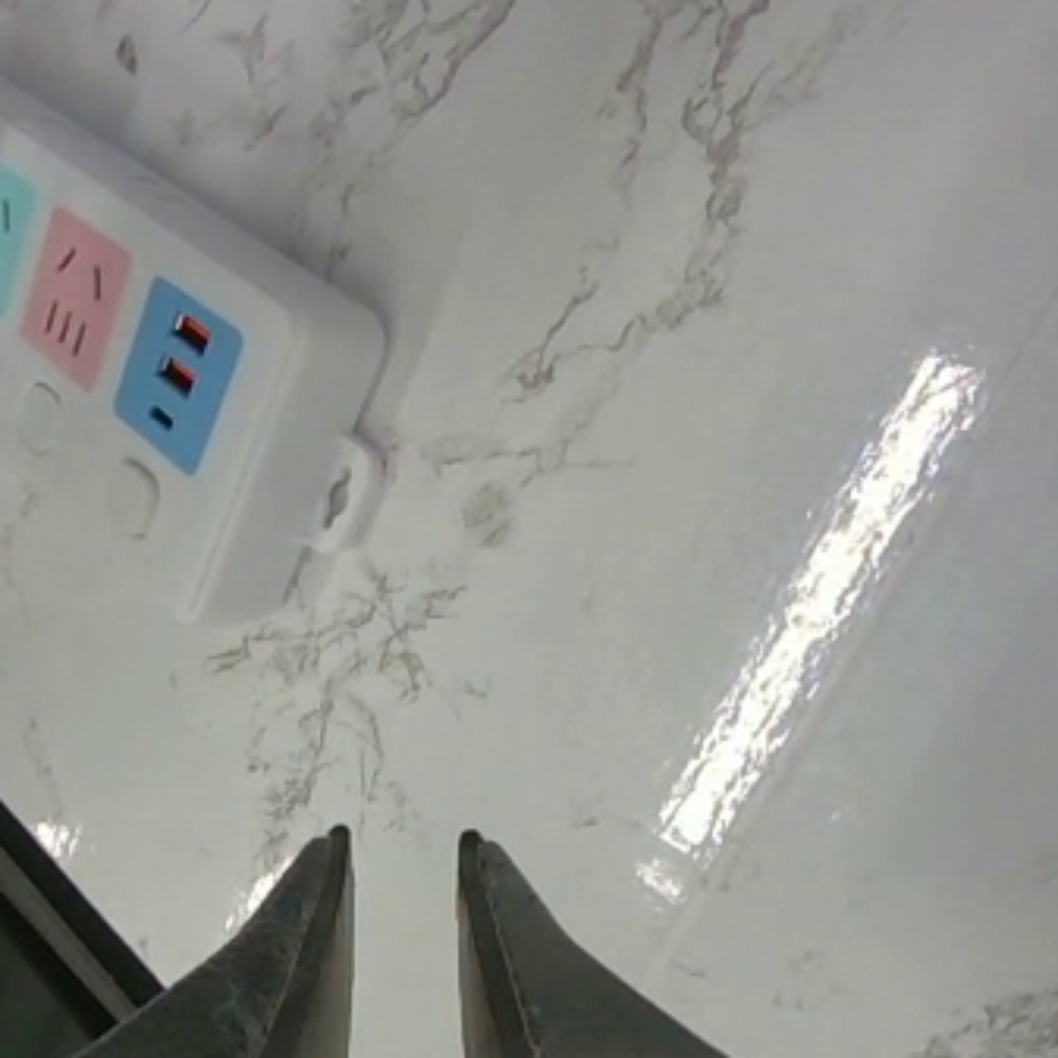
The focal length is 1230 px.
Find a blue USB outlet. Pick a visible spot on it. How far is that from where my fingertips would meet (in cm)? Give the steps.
Where the fingertips would meet: pixel (402, 868), depth: about 14.9 cm
Blue USB outlet: pixel (183, 362), depth: about 26.9 cm
Ahead = object depth - fingertip depth = 26.9 - 14.9 = 12.0 cm
Right of the fingertips: about -5.0 cm
Down from the fingertips: about -9.4 cm
Total distance = sqrt(ahead^2 + right^2 + down^2) = sqrt(12.0^2 + (-5.0)^2 + (-9.4)^2) = 16.0 cm
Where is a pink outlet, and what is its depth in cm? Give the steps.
Pixel: (80, 277)
Opposite edges: (55, 363), (93, 230)
Apparent span = sqrt((93 - 55)^2 + (363 - 230)^2) = 138 px
True span: about 3.2 cm
Depth = focal length * true span / apparent span = 1230 * 3.2 / 138 = 28.5 cm
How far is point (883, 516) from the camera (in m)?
0.208
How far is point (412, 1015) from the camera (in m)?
0.288
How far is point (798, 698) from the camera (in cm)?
22.1
